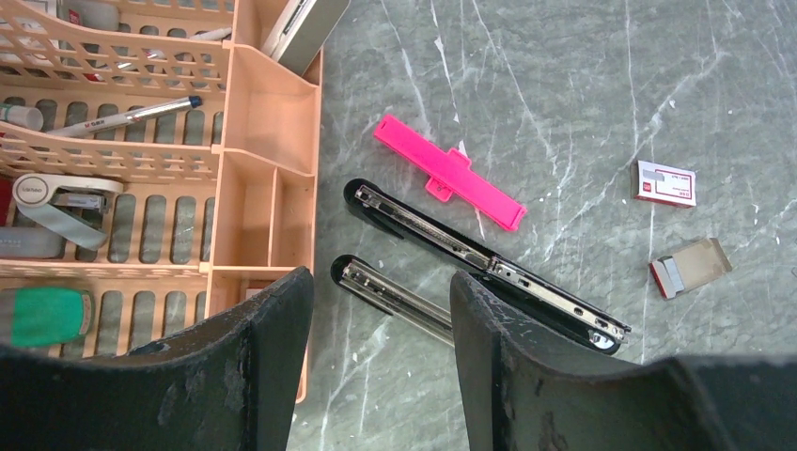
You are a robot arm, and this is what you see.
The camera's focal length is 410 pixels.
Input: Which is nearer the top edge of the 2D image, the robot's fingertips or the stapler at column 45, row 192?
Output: The stapler at column 45, row 192
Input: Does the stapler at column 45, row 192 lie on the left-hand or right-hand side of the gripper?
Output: Left
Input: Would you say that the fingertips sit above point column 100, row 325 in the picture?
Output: Yes
